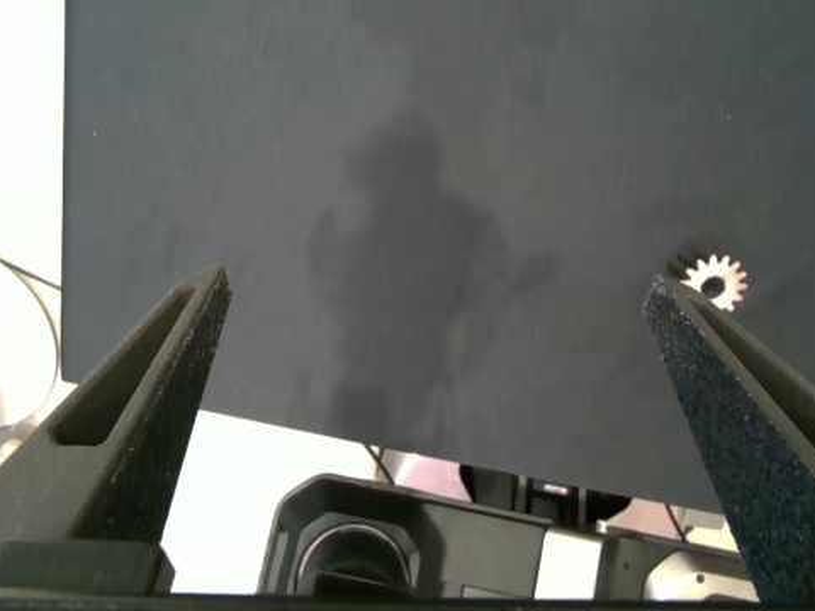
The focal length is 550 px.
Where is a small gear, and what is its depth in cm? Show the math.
Location: (715, 274)
Edges: (695, 261), (741, 293)
Apparent size = √((741 - 695)² + (293 - 261)²) = 56 px
Real size ≈ 3.6 cm
Depth = focal length × real size / apparent size = 550 × 3.6 / 56 = 35.4 cm
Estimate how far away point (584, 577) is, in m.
0.476
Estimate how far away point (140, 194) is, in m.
0.367
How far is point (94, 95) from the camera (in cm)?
34.9
